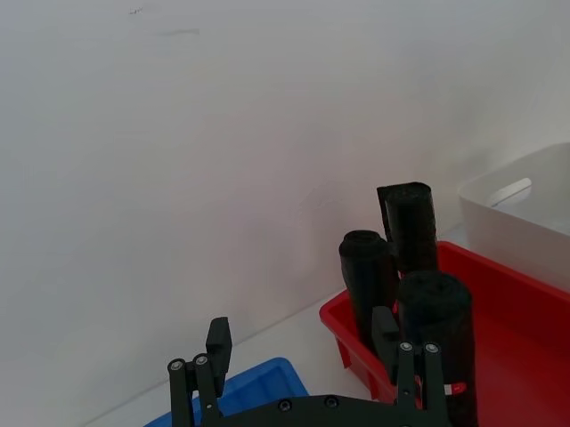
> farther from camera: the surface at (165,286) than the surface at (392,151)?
Nope.
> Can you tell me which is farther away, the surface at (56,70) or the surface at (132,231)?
surface at (132,231)
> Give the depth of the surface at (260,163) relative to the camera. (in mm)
381
